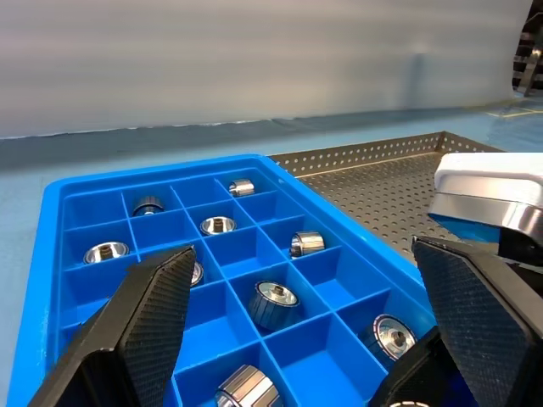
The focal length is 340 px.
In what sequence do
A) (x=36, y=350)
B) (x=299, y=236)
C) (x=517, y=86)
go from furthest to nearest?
(x=517, y=86)
(x=299, y=236)
(x=36, y=350)

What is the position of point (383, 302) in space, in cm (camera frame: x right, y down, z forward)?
(8.0, 6.7, 23.5)

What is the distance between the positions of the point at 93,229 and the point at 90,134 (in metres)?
0.38

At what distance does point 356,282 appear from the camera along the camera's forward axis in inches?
10.41

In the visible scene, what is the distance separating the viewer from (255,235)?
299 millimetres

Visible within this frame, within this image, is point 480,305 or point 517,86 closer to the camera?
point 480,305

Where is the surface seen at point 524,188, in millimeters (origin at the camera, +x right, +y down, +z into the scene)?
(83, -6, 108)

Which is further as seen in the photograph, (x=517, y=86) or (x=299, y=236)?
(x=517, y=86)

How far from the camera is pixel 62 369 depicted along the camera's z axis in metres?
0.06

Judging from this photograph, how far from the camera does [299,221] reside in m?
0.32

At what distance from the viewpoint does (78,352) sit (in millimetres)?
59

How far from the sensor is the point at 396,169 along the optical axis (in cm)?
53.8

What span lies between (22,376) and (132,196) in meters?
0.20

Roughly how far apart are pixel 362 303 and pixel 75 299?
0.660ft

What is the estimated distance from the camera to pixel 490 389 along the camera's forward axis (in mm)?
70

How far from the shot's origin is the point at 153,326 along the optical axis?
0.07 metres

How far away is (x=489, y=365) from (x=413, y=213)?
0.37 meters

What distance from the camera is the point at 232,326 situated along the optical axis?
232 millimetres

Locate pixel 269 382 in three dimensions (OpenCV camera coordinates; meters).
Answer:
(-0.001, 0.093, 0.176)

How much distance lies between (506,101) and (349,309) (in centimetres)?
121.4

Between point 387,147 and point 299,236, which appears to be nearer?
point 299,236

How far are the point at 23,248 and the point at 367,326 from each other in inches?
12.21

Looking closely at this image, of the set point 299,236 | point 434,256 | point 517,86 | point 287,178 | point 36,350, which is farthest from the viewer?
point 517,86
